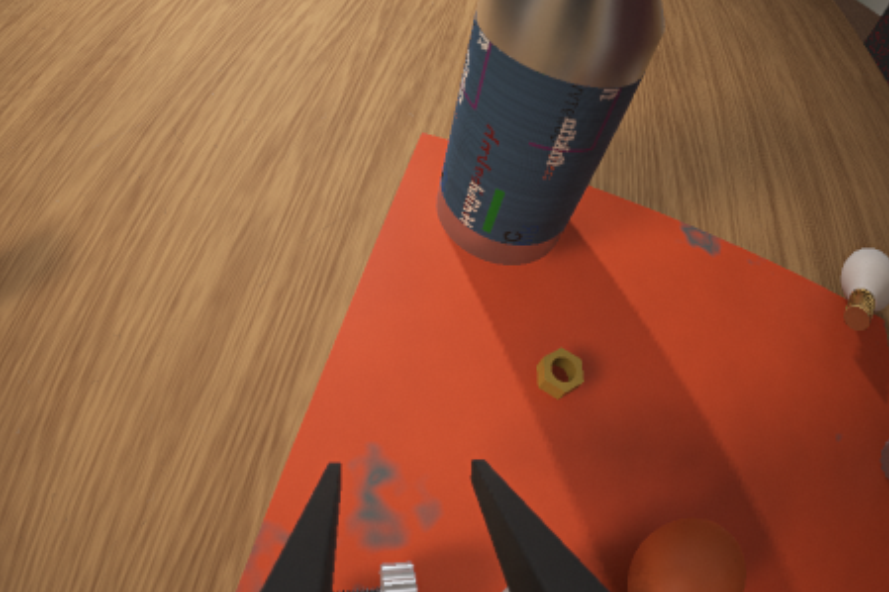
how far should the hand go to the side and up or down to be in front of the ball
Slide 8.6 centimetres to the right and 3.5 centimetres down.
Fingertips to the bulb, what's the distance?
Around 26.9 centimetres to the bulb.
Up or down in the image to point at the spot at [535, 250]?
Up from the camera's view.
Fingertip proximity: the spot at [363, 549] or the bottle?
The spot at [363, 549] is the closer one.
I need the offset from my fingertips to the nut along my own left/right, up/down and forward/back axes.
Go 6.8 centimetres to the right, 1.3 centimetres up and 6.2 centimetres forward.
Left of the end effector or right of it, where's the spot at [543, 131]?
Easy: right.
Must the end effector translate rightward to align with the spot at [535, 250]? Write 1 for yes and 0 for no.
1
Along the gripper's forward direction, how far do the fingertips have left to the spot at [535, 250]?
8.6 centimetres ahead.
